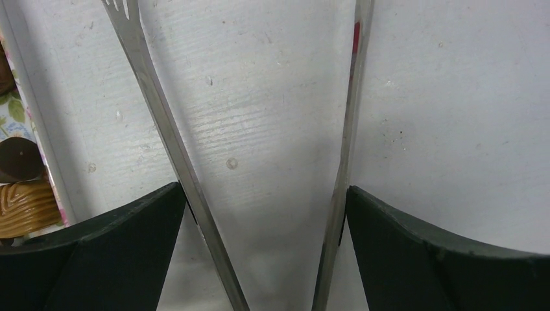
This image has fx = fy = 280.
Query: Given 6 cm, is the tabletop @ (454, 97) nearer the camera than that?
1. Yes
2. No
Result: 2
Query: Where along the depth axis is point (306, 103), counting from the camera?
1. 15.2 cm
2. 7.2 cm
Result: 1
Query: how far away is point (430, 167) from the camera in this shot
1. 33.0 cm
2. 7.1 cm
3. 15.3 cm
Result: 3
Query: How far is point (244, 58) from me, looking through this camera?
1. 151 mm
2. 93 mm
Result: 1
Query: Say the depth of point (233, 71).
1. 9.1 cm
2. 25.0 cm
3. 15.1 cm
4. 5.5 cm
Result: 3
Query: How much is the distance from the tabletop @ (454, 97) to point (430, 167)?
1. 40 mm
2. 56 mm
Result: 1
